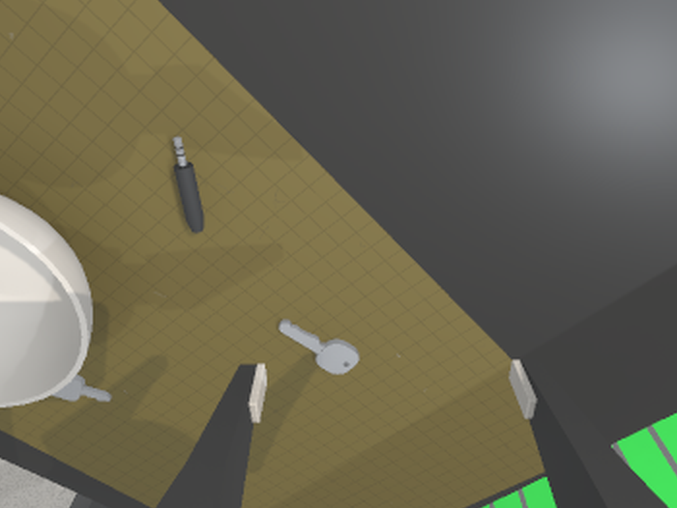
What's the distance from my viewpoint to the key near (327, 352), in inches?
I'd estimate 11.5 in.
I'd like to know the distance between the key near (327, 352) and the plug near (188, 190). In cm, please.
That's roughly 12.9 cm.
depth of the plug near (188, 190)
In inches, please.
Somewhere near 8.8 in.
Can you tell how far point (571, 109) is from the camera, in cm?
Around 20.9 cm.
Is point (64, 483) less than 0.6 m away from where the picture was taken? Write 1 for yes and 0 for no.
1
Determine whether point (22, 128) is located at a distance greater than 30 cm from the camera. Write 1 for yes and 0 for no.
0
